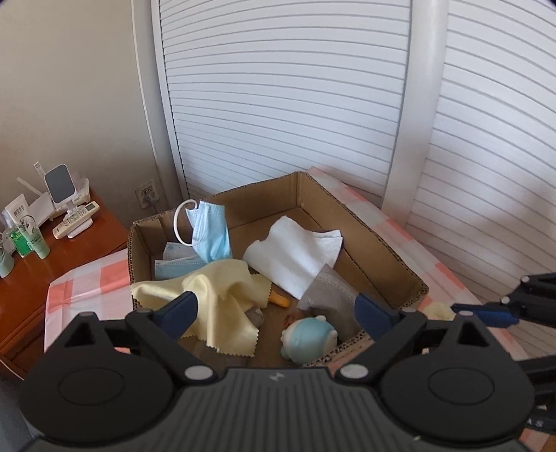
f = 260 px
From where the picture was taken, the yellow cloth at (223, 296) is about 22.3 cm away.
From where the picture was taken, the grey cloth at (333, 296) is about 25.6 cm away.
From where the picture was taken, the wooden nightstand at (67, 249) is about 44.5 cm away.
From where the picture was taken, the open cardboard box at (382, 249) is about 26.3 cm away.
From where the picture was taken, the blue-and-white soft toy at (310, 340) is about 20.6 cm away.
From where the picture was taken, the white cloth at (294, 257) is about 31.8 cm away.
